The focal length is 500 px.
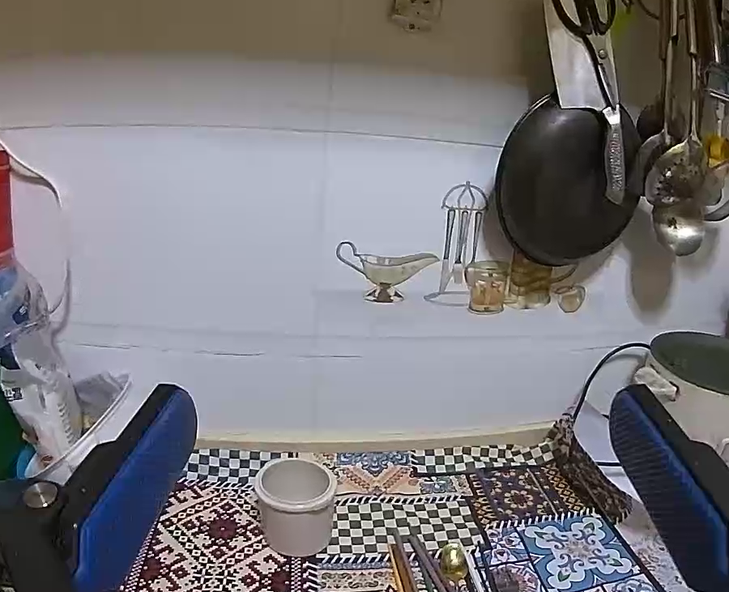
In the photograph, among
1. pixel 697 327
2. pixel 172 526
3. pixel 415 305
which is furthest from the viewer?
pixel 697 327

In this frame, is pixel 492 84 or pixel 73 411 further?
pixel 492 84

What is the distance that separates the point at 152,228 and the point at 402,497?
481 millimetres

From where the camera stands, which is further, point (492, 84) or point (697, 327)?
point (697, 327)

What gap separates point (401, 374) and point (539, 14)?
1.753 feet

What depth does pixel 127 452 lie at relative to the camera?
0.288 feet

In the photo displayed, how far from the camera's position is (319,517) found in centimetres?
51.2

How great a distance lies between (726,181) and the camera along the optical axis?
1.920 feet

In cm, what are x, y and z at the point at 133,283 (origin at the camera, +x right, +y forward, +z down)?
(-30.3, 60.2, -1.0)

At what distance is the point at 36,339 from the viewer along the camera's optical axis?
1.536 ft

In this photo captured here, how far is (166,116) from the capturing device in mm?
542

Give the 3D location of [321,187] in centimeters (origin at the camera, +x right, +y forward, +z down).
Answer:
(-5.3, 59.8, -13.2)

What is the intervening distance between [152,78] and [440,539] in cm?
66.6

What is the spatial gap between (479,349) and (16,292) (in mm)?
613

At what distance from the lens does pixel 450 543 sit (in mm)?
554

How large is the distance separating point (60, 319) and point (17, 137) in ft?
0.832

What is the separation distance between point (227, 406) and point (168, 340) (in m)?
0.124

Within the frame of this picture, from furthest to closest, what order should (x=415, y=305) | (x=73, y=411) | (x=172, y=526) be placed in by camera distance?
(x=415, y=305)
(x=172, y=526)
(x=73, y=411)

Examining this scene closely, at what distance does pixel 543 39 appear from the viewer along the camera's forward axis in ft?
1.862

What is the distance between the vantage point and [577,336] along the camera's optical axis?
72.1 centimetres

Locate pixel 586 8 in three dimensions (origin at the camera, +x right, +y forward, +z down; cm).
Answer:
(26.5, 48.3, -34.3)

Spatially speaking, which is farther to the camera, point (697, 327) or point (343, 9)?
point (697, 327)

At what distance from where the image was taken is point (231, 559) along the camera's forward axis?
507mm
